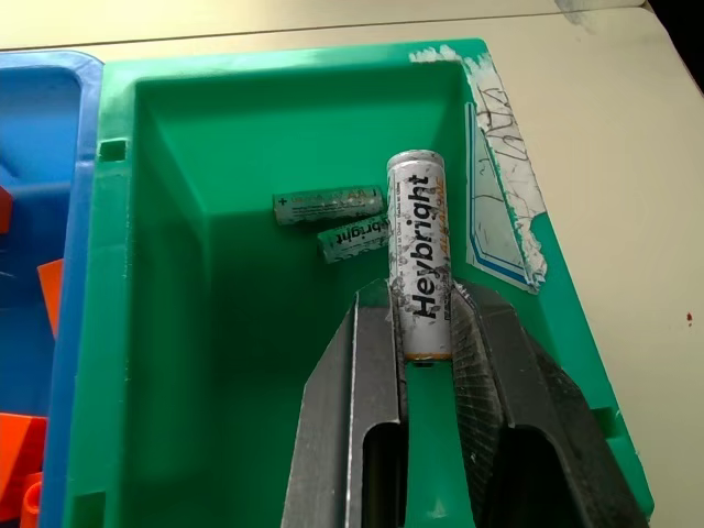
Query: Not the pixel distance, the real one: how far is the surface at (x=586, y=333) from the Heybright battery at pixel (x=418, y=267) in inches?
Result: They're about 1.9 inches apart.
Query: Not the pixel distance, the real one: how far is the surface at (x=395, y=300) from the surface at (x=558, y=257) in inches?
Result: They're about 2.1 inches apart.
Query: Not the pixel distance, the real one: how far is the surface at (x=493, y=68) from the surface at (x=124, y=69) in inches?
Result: They're about 4.6 inches apart.
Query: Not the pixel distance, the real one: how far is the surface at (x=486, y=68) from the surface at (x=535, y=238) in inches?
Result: They're about 2.5 inches apart.
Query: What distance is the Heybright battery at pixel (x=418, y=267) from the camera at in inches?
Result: About 3.8 inches from the camera.
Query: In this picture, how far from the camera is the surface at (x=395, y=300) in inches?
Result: 3.6 inches, roughly.
